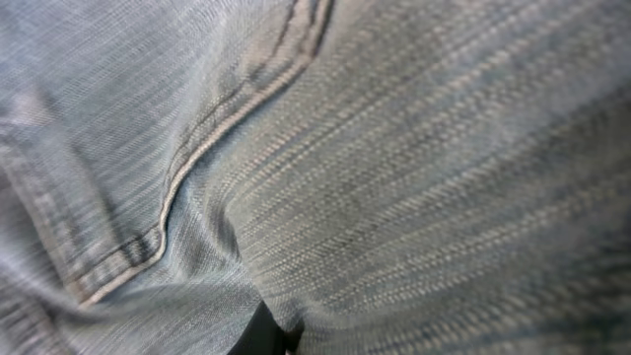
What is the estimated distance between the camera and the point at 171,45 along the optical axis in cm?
11.1

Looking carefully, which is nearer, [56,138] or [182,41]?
[182,41]

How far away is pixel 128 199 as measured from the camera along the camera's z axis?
124 millimetres

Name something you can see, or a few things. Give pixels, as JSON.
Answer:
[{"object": "denim", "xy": [395, 148]}]

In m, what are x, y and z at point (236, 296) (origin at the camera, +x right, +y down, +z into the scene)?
(-0.029, 0.045, 0.120)

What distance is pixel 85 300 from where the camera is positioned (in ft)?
0.451

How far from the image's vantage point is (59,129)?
0.423ft

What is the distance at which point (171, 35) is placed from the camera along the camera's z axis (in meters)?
0.110

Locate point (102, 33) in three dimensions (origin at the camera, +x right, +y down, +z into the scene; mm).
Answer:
(-77, -52, 116)

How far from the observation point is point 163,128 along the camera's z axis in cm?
11.7

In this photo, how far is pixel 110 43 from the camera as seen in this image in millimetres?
116

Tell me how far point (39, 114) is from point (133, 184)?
5.3 cm

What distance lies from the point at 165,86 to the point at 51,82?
5.2 cm

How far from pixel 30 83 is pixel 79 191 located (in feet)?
0.158

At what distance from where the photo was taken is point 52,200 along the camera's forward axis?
135mm

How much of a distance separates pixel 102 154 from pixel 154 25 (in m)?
0.054
